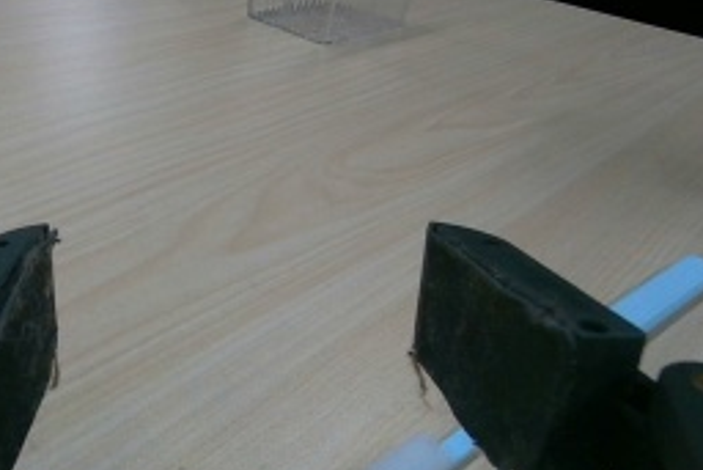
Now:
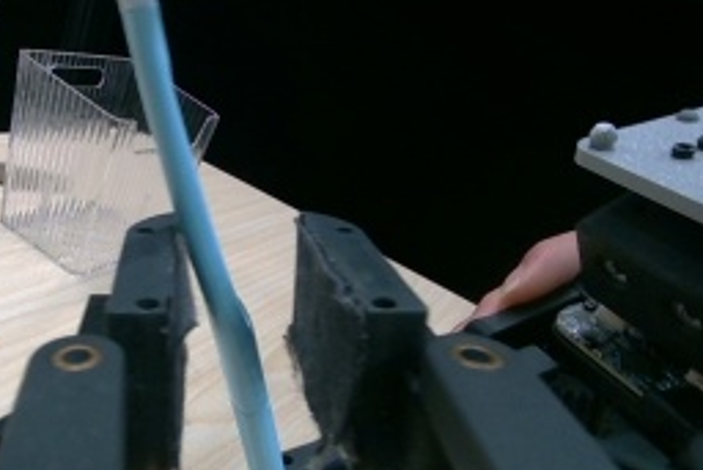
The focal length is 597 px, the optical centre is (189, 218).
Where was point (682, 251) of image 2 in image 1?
out of view
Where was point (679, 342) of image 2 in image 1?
out of view
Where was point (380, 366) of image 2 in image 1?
on the gripper
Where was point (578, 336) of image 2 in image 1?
out of view
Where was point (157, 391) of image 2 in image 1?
on the gripper
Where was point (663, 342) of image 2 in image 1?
out of view
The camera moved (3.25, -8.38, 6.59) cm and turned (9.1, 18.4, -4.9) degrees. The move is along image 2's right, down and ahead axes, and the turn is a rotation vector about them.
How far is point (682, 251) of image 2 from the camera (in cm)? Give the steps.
Same point in image 1: out of view, so can't triangulate
Depth: about 12.5 cm
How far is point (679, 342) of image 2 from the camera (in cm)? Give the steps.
Same point in image 1: out of view, so can't triangulate
Depth: about 12.9 cm
